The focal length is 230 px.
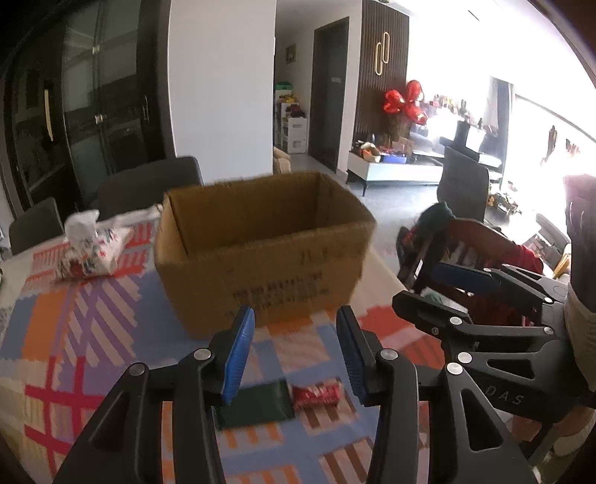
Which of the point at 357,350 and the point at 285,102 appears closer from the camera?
the point at 357,350

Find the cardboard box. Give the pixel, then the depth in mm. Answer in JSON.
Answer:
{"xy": [260, 253], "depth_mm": 202}

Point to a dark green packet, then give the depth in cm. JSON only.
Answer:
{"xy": [257, 404], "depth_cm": 20.0}

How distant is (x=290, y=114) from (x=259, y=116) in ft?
7.82

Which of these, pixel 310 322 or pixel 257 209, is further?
pixel 257 209

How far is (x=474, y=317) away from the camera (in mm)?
446

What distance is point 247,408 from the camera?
7.61 inches

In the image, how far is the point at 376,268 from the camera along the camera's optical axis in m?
0.39

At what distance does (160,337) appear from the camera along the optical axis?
0.26 m

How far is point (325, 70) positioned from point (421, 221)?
3094 millimetres

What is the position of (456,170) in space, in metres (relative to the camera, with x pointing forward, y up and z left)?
(1.057, 0.431, -0.918)

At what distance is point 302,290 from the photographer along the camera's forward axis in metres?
0.26

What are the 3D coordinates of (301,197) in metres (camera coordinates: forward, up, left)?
(0.349, 0.069, -0.006)

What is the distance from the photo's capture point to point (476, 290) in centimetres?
13.2

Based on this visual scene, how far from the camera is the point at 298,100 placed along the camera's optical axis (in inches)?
129.61

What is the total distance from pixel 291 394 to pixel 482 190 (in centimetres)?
129.2

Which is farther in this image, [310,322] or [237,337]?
[310,322]

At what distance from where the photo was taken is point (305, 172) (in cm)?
32.7

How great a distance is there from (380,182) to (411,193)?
1.817 ft
